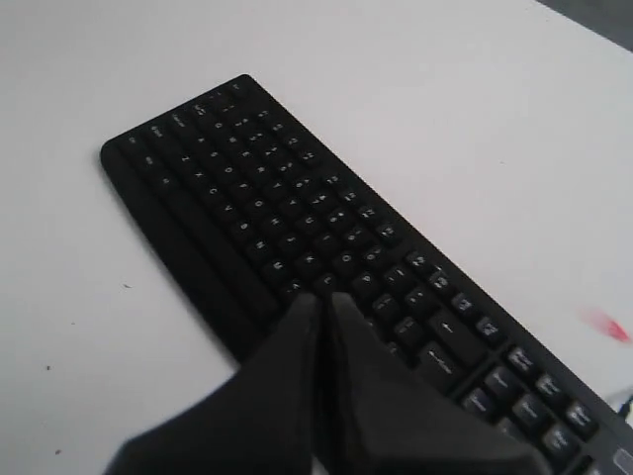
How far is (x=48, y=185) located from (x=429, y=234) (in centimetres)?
28.6

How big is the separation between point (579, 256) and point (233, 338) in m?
0.25

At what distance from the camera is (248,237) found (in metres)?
0.33

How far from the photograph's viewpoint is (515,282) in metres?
0.34

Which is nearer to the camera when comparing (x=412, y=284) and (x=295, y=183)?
(x=412, y=284)

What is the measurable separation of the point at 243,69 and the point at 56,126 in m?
0.17

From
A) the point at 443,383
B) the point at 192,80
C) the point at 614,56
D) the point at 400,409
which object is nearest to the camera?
the point at 400,409

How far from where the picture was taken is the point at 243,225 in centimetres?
33.1

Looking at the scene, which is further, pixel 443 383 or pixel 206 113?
pixel 206 113

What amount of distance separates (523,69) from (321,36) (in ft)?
0.66

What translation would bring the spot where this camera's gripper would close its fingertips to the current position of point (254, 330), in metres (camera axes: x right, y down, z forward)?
(-0.038, 0.033, 0.171)

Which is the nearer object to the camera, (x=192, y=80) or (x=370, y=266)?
(x=370, y=266)

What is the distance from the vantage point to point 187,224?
1.088 feet

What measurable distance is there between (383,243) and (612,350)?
16.1cm

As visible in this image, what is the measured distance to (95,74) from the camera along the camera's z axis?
1.446 feet

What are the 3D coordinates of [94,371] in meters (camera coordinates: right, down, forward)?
(-0.131, 0.091, 0.291)

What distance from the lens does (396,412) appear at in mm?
66

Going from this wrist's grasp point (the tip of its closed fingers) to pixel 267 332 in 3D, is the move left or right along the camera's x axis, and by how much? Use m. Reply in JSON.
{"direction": "left", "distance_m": 0.030}

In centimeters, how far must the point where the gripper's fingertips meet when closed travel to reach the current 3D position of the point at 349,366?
4.0

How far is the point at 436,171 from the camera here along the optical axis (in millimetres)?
398

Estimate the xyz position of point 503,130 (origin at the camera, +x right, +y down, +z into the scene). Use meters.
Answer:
(0.165, -0.077, 0.430)

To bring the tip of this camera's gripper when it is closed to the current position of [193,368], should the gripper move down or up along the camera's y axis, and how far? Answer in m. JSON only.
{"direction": "down", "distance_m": 0.057}

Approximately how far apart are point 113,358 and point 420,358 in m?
0.18

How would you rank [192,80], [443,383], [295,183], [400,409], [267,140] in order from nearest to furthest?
[400,409] → [443,383] → [295,183] → [267,140] → [192,80]

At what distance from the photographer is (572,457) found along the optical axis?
0.26 meters

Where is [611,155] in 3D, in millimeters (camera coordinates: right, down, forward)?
(252, -53, 419)

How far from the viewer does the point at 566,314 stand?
1.085 feet
